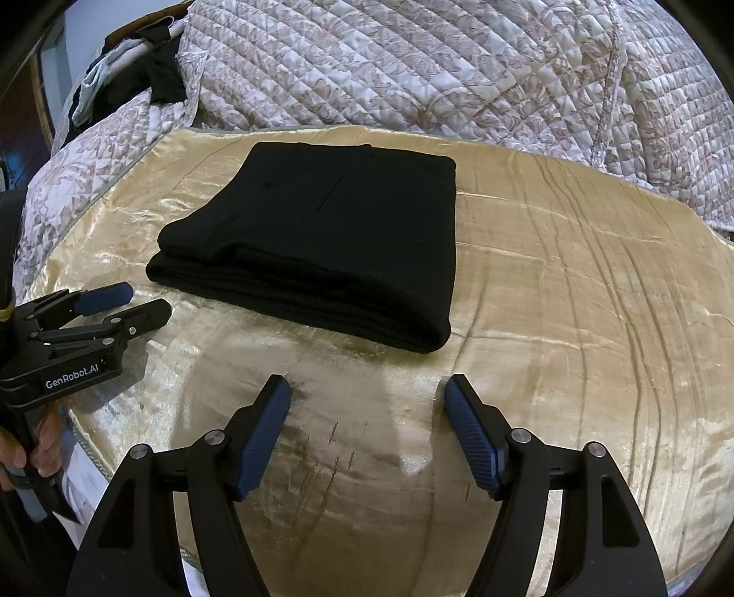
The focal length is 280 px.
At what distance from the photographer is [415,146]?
0.985 ft

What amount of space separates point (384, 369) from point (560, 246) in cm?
16.3

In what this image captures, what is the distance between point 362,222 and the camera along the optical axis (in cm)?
14.9

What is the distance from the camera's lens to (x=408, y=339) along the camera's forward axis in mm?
122

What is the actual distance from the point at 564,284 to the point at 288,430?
0.175m

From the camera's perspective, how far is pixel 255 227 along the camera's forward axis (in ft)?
0.469

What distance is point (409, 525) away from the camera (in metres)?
0.079

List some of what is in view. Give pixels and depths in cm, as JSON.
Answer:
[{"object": "pants", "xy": [321, 239], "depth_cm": 13.6}]

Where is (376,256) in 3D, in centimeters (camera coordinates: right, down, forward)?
(0.5, -2.4, 12.8)

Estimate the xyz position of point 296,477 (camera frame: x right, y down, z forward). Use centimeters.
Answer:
(-2.7, 6.6, 9.4)

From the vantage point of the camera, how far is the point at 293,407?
113 mm

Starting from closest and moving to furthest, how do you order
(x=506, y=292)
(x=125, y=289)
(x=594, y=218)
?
1. (x=506, y=292)
2. (x=125, y=289)
3. (x=594, y=218)

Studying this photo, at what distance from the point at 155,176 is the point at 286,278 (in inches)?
16.00

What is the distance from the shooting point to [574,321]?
0.127 m

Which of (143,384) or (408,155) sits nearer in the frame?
(143,384)

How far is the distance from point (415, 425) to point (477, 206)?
6.96 inches

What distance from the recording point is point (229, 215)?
0.159m

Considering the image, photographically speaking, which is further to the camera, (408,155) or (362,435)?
(408,155)
